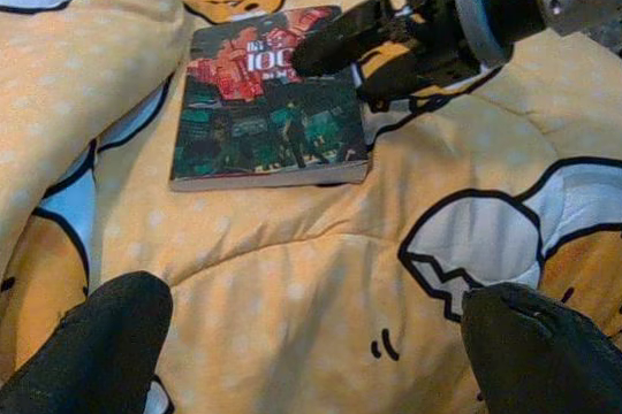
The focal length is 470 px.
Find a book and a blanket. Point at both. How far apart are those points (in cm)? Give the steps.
Book: pixel (260, 125), depth ~ 34.3 cm
Blanket: pixel (313, 404), depth ~ 33.0 cm
Offset across the image ~ 20.1 cm
Depth offset = 34.3 - 33.0 = 1.3 cm
Straight-line distance = sqrt(offset across the image**2 + depth offset**2) = sqrt(20.1**2 + 1.3**2) = 20.1 cm
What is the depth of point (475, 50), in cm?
25.6
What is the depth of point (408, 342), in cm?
32.9
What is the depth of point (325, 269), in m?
0.303
